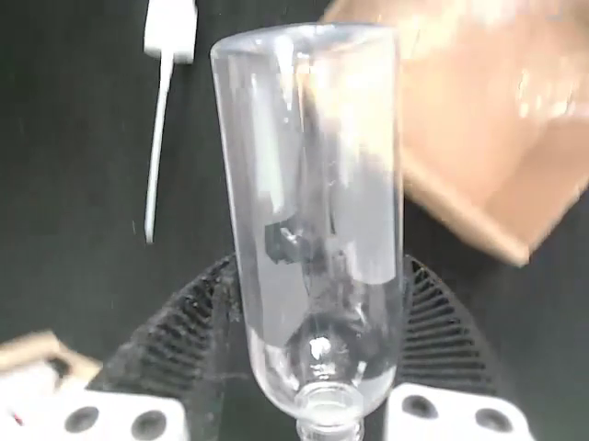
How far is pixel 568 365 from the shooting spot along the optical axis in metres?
0.30

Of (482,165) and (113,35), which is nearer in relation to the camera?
(113,35)

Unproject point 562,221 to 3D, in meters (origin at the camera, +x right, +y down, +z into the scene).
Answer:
(0.180, 0.004, 0.277)

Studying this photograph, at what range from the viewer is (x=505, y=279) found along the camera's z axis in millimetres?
276

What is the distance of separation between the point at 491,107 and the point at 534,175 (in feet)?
0.15

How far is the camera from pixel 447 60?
236mm

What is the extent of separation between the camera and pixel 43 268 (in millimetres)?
220

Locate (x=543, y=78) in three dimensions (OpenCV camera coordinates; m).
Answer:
(0.149, -0.081, 0.247)

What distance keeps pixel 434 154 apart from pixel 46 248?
21.9cm

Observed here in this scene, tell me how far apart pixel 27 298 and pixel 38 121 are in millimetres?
92

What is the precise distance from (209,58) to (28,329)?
17.3cm

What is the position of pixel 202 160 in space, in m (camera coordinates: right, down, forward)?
(-0.047, -0.030, 0.224)

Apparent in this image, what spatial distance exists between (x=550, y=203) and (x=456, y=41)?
10.2cm

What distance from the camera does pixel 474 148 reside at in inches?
9.80

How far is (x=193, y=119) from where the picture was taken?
219mm

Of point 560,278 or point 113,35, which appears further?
point 560,278

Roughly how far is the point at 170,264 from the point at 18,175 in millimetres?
86

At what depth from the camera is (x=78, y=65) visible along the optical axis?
20.4 cm

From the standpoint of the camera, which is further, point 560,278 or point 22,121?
point 560,278

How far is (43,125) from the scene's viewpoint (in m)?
0.21

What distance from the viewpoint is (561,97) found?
250 millimetres
